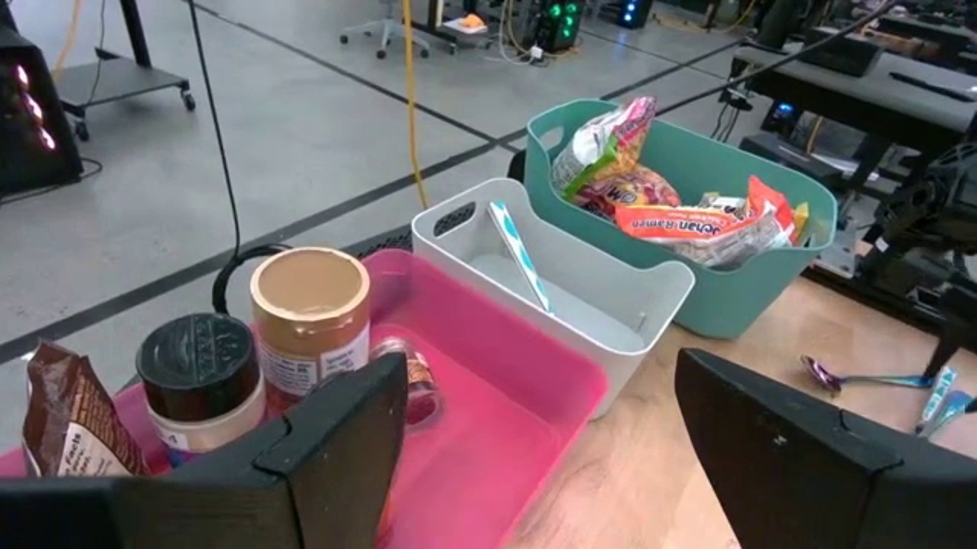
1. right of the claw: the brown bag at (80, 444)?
No.
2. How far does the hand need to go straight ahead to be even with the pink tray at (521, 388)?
Roughly 8.0 inches.
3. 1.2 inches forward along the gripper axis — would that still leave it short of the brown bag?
Yes.
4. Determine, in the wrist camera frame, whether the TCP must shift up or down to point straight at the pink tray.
Down.
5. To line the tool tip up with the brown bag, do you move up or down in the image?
Down.
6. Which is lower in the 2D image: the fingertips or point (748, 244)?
The fingertips.
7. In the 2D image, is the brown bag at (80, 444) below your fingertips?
Yes.
